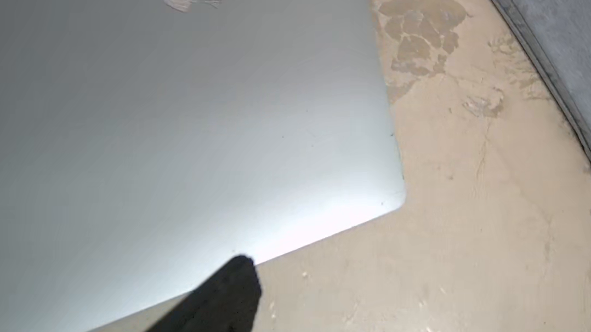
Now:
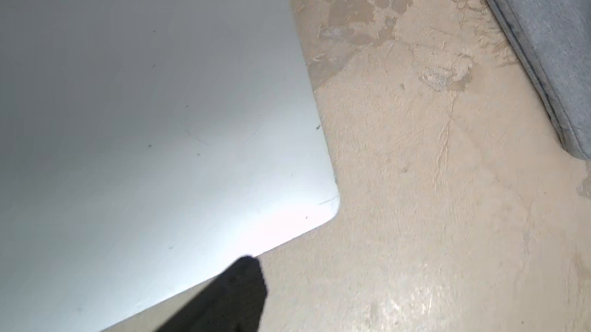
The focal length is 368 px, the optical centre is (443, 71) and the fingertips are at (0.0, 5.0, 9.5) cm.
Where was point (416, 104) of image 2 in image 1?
[460, 125]
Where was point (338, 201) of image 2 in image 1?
[404, 194]
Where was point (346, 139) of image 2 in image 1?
[408, 147]
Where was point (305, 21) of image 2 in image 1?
[382, 54]
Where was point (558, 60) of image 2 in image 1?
[590, 101]
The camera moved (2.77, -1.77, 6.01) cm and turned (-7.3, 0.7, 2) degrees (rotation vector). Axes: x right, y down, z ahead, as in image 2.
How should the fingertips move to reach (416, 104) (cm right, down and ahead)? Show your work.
Same point in image 1: (460, 125)
Lens distortion: small
Corrected for the turn = (460, 125) rotated by (7.3, -0.7, -2) degrees = (456, 77)
Disparity in x = 456 - 416 = 40 px
Pixels from centre = 456 - 443 = 13 px
Depth = (focal length * move right - pixels from centre * move ahead) / disparity = (368 * 2.77 - 13 * 6.01) / 40 = (1019.36 - 78.13) / 40 = 941.23 / 40 = 23.5 cm
Right of the camera: about -1.7 cm
Down from the camera: about 1.9 cm
Offset = (right, down, depth) - fingertips = (-1.7, 1.9, 23.5) - (0.0, 5.0, 9.5) = (-1.7, -3.1, 14.0) cm
If I closed now, would that point be between the fingertips? no
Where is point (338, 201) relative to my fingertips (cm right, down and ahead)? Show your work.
Same point in image 1: (404, 194)
Lens distortion: small
Corrected for the turn = (404, 194) rotated by (7.3, -0.7, -2) degrees = (404, 145)
Disparity in x = 404 - 338 = 66 px
Pixels from centre = 404 - 443 = -39 px
Depth = (focal length * move right - pixels from centre * move ahead) / disparity = (368 * 2.77 - (-39) * 6.01) / 66 = (1019.36 - (-234.39)) / 66 = 1253.75 / 66 = 19.0 cm
Right of the camera: about -5.4 cm
Down from the camera: about 6.3 cm
Offset = (right, down, depth) - fingertips = (-5.4, 6.3, 19.0) - (0.0, 5.0, 9.5) = (-5.4, 1.3, 9.5) cm
If I closed now, would that point be between the fingertips? no
